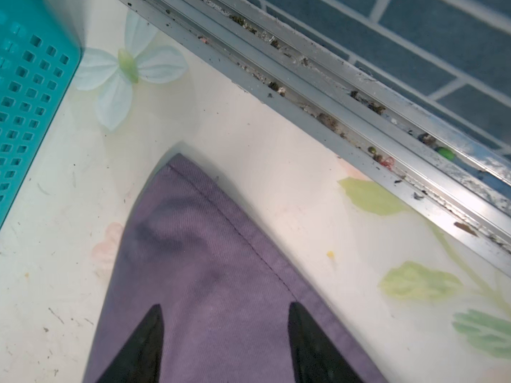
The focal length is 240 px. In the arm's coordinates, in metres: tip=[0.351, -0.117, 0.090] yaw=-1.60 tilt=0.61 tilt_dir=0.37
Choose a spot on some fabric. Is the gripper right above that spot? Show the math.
Fabric: pixel (197, 263)
Where the gripper would land: (249, 261)
Gap right in the picture ≈ -0.038 m
Gap up in the picture ≈ -0.003 m
Picture right, in the arm's axes = (cos(yaw), sin(yaw)) = (cos(-1.60), sin(-1.60)) = (-0.029, -1.000)
Picture up, in the arm's axes = (-sin(yaw), cos(yaw)) = (1.000, -0.029)
Move = gap right × picture right + gap up × picture up = -0.038 × (-0.029, -1.000) + (-0.003) × (1.000, -0.029) = (-0.002, 0.038) m
Goal = tip + move = (0.351, -0.117) + (-0.002, 0.038) = (0.349, -0.079) m
Distance to move = √((-0.002)² + 0.038²) = 0.038 m
Lined up (within 0.02 m)? 0.038 ≥ 0.02, so no
